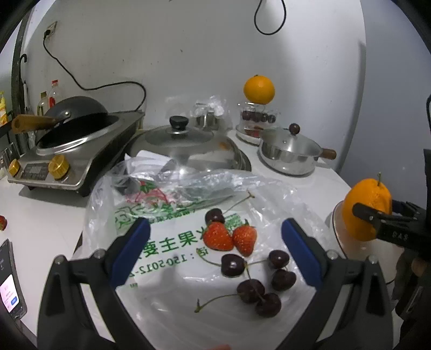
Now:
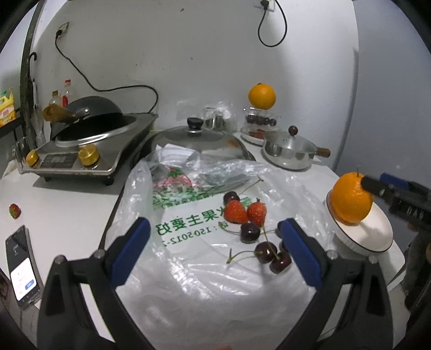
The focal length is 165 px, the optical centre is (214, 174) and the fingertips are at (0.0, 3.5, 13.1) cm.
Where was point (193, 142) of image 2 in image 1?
[176, 145]
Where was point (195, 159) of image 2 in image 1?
[171, 170]
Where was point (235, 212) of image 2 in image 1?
[215, 239]
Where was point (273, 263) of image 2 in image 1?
[258, 306]
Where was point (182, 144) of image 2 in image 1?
[161, 150]
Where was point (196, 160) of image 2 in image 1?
[172, 170]
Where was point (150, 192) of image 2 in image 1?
[112, 214]
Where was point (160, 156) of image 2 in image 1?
[130, 167]
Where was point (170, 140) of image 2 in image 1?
[149, 144]
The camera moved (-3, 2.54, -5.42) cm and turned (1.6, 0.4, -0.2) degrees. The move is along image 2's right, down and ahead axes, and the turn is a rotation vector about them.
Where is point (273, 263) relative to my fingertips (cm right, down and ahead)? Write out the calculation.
Same point in image 1: (258, 306)
Lens distortion: too large to triangulate
Depth by eye ~ 17.0 cm
Right of the camera ~ 7.1 cm
Down from the camera ~ 10.8 cm
From the fingertips = (right, down, depth) - fingertips = (7.1, 10.8, 17.0) - (0.0, 3.5, 13.1) = (7.1, 7.3, 3.9) cm
Would the fingertips close on that exact spot? no
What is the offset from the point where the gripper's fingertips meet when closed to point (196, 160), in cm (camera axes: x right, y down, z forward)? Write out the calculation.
Same point in image 1: (172, 170)
Lens distortion: small
Without the rotation = (172, 170) rotated by (-1.6, -0.4, 0.2) degrees = (171, 174)
Shift in x = 171 - 196 = -25 px
Pixels from centre = 171 - 214 = -43 px
Depth = (focal length * move right - pixels from centre * move ahead) / shift = (165 * (-3) - (-43) * (-5.42)) / (-25) = (-495 - 233.06) / (-25) = -728.06 / (-25) = 29.1 cm
Right of the camera = (x - centre x) * depth / focal length = (196 - 214) * 29.1 / 165 = -3.2 cm
Down from the camera = (y - centre y) * depth / focal length = (160 - 174) * 29.1 / 165 = -2.5 cm
From the fingertips = (right, down, depth) - fingertips = (-3.2, -2.5, 29.1) - (0.0, 3.5, 13.1) = (-3.2, -6.0, 16.0) cm
Would the fingertips close on that exact spot? no
